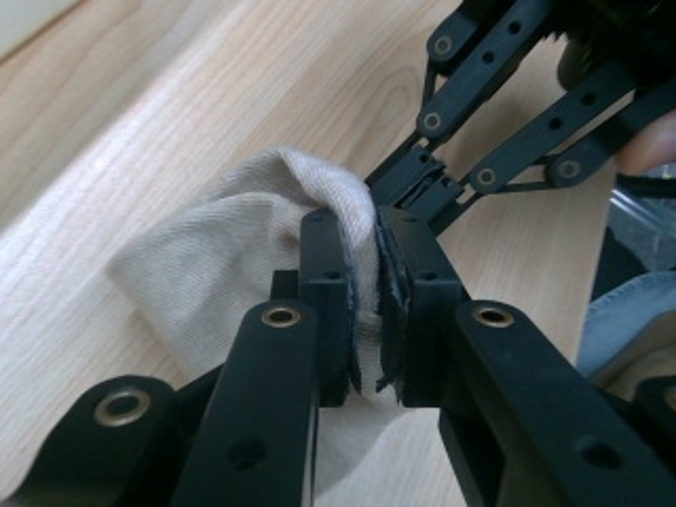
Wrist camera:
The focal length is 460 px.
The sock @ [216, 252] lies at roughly 114 mm from the camera.
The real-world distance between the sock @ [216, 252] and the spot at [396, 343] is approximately 52 mm.
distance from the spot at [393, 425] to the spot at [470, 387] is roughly 94 mm
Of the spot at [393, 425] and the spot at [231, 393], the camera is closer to the spot at [231, 393].
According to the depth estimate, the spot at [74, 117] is 159 mm from the camera.
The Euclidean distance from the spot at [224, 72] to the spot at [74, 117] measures 60 mm.
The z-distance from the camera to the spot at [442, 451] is 156 mm.
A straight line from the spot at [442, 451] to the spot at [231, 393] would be 119 mm long.
